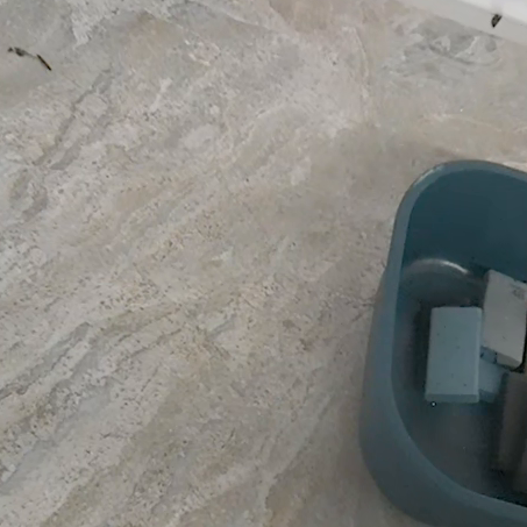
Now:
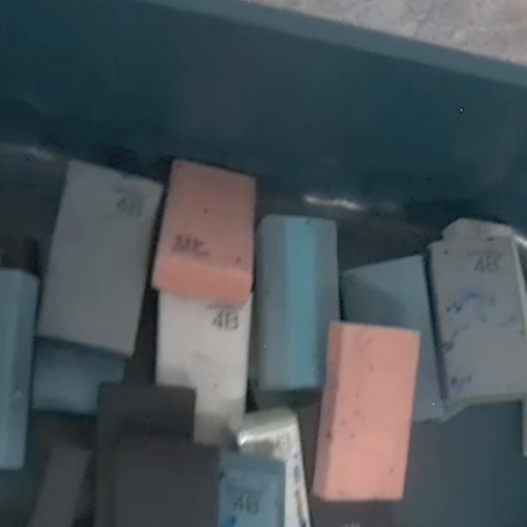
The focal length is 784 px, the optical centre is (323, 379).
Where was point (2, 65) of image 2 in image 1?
[475, 219]
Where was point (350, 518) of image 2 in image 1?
out of view
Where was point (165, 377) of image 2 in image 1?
out of view
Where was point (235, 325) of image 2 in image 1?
out of view
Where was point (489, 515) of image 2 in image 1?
out of view
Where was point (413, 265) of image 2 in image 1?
out of view
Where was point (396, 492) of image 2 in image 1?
out of view
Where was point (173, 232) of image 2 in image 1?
out of view
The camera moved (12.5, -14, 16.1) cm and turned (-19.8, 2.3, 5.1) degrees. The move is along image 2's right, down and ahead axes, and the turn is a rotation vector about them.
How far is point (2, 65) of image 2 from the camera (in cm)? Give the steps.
Match in image 1: (475, 219)
Lens distortion: small, but non-square pixels can throw off triangulation
Estimated depth ≈ 18.7 cm
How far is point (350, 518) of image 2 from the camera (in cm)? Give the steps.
Match in image 1: out of view, so can't triangulate
Estimated depth ≈ 22.2 cm
